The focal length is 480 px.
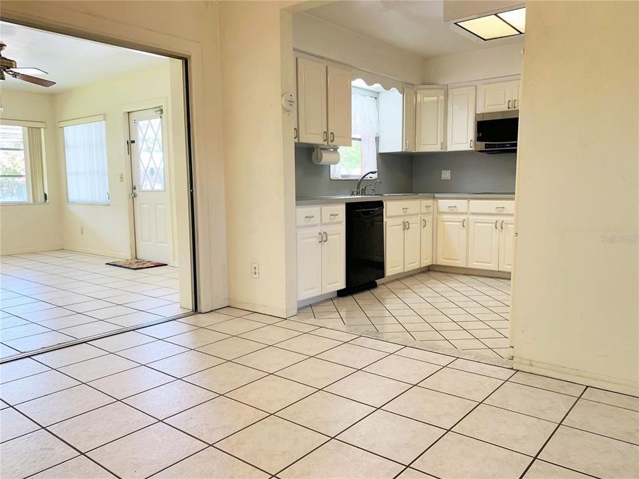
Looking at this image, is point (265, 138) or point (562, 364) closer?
point (562, 364)

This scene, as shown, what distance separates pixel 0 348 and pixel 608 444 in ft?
10.9

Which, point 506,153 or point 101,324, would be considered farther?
point 506,153

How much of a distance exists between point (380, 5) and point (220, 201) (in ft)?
6.80

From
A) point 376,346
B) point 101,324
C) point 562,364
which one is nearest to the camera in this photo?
point 562,364

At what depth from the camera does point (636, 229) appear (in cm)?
222

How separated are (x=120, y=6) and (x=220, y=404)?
8.38 feet

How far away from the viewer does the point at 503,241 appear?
4992mm

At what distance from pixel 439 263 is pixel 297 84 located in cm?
264

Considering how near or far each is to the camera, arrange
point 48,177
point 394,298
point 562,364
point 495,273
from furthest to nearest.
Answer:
point 48,177, point 495,273, point 394,298, point 562,364

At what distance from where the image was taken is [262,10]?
11.4 ft

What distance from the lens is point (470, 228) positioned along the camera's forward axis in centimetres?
521

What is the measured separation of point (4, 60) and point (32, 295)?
217 cm

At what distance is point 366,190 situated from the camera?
5.59 meters

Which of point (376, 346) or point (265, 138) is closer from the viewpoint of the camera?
point (376, 346)

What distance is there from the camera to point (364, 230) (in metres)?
4.43

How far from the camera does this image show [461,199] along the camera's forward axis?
5246 millimetres

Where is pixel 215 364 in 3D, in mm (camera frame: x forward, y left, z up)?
(2674, 580, -701)

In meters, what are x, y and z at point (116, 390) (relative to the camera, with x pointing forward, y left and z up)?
(2.35, 1.00, -0.74)

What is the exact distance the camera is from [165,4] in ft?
11.0

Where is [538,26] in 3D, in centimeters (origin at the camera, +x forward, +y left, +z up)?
(238, -109, 106)

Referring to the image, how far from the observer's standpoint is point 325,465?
1.70m

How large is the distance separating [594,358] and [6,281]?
18.2 feet
